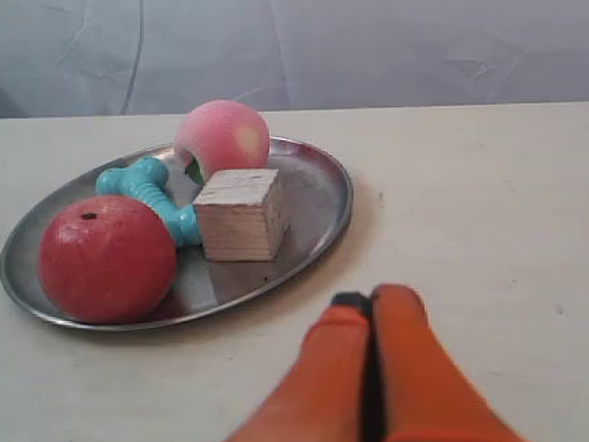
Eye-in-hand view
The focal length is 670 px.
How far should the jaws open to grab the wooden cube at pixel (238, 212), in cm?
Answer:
about 6.5 cm
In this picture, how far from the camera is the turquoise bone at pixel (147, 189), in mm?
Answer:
about 553 mm
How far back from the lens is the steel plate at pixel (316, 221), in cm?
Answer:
about 53.1 cm
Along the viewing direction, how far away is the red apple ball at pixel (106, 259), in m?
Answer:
about 0.413 m
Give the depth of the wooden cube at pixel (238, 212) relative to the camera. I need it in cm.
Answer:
about 47.3 cm
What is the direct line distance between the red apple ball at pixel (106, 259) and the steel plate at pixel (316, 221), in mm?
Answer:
about 167 mm
